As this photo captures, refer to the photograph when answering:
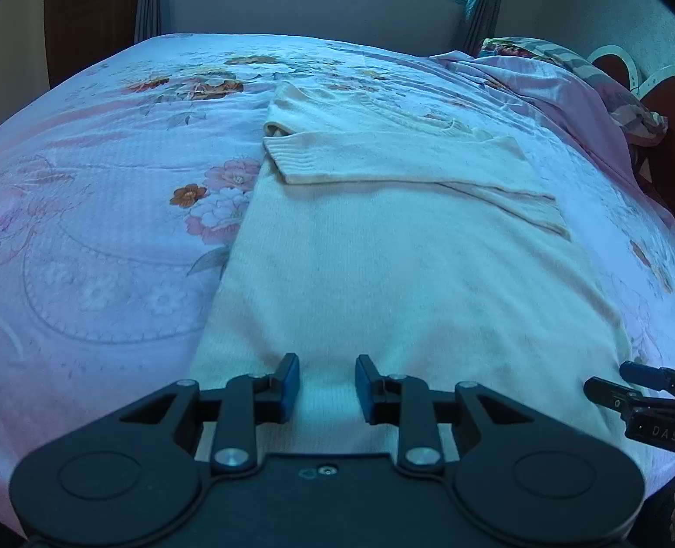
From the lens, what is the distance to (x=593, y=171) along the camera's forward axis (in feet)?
1.933

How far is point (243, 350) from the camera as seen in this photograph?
15.3cm

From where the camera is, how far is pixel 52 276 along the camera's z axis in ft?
0.532

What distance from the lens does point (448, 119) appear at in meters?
0.492

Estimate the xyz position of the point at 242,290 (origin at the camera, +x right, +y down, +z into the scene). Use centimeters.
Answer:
(-5.3, 0.9, 17.7)

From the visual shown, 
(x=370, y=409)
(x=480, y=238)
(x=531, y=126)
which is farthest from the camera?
(x=531, y=126)

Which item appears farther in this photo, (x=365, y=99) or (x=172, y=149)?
(x=365, y=99)

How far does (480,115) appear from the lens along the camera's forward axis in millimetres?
563

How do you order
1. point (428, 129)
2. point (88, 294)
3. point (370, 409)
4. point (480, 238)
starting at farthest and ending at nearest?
point (428, 129)
point (480, 238)
point (88, 294)
point (370, 409)

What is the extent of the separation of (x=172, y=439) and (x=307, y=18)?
2.067 m

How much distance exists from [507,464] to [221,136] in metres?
0.374

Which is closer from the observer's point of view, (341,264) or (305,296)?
(305,296)

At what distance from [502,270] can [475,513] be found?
239mm

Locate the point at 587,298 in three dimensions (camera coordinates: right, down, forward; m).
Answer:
(0.246, 0.021, 0.248)

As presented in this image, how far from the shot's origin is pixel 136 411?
0.231ft

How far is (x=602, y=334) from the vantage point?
0.220m

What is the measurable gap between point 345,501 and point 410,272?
18.1 cm

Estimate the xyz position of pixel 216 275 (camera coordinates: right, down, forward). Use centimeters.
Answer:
(-7.3, 0.1, 18.7)

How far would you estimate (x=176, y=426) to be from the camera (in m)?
0.065

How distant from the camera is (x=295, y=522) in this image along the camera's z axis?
4.2 centimetres

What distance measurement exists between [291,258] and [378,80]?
575 millimetres

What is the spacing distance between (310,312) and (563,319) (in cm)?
20.8

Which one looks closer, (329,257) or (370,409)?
(370,409)
